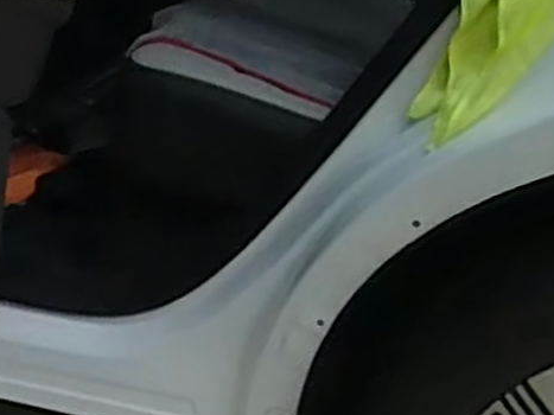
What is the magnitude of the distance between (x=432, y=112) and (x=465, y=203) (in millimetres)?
134

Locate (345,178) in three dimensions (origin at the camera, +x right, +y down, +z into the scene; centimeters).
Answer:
(7.6, -3.3, 109.0)

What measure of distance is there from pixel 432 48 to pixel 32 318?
63.0 cm

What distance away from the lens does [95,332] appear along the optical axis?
1.23 m

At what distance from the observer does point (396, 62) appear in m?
1.11

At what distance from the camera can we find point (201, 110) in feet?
4.24

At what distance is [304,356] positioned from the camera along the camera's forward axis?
42.19 inches

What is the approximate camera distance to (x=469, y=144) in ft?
3.10

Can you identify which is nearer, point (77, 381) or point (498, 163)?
point (498, 163)

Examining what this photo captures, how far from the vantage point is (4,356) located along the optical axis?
1232mm

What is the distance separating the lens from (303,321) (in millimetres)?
1054

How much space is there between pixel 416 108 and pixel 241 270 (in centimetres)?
28.9

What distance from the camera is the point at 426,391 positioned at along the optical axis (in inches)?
41.51

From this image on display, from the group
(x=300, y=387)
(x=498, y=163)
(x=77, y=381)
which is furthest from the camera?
(x=77, y=381)

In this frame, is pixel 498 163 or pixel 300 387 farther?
pixel 300 387

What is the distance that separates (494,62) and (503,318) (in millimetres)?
264

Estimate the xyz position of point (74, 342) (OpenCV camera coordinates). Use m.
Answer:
(-0.280, 0.187, 1.228)

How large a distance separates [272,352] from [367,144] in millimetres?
268

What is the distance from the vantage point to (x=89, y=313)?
4.016 feet

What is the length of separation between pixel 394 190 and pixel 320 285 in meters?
0.14

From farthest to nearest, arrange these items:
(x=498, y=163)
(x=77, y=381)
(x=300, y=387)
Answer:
1. (x=77, y=381)
2. (x=300, y=387)
3. (x=498, y=163)

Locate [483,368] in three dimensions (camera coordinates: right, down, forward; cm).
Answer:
(21.6, 17.4, 103.0)
